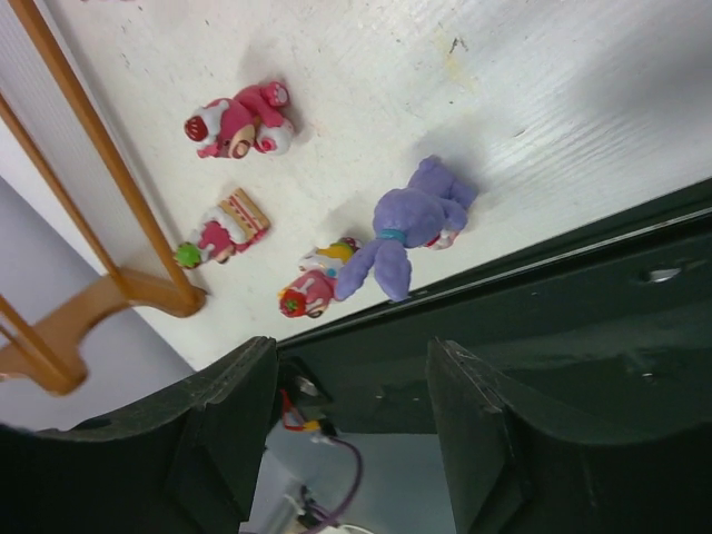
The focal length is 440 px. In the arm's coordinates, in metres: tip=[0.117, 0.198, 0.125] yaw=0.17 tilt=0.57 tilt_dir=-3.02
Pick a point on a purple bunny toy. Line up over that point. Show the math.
Purple bunny toy: pixel (412, 216)
Going straight down, the gripper lands at: (480, 148)
Gap right in the picture ≈ -0.010 m
Gap up in the picture ≈ -0.010 m
Picture right, in the arm's axes = (cos(yaw), sin(yaw)) = (cos(0.17), sin(0.17)) = (0.986, 0.169)
Picture up, in the arm's axes = (-sin(yaw), cos(yaw)) = (-0.169, 0.986)
Move = gap right × picture right + gap up × picture up = -0.010 × (0.986, 0.169) + (-0.010) × (-0.169, 0.986) = (-0.008, -0.012) m
Goal = tip + move = (0.117, 0.198) + (-0.008, -0.012) = (0.109, 0.186) m
Distance to move = √((-0.008)² + (-0.012)²) = 0.014 m
Lined up before moving (within 0.02 m)? 0.014 < 0.02, so yes
